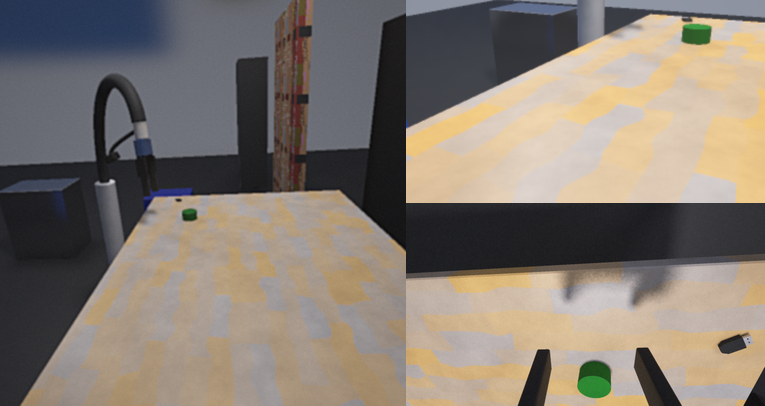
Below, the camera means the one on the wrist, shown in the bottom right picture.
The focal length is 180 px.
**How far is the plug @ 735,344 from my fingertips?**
19.6 cm

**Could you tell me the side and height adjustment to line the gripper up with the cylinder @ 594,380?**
0.9 cm right; 9.7 cm down

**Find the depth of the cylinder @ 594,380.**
25.1 cm

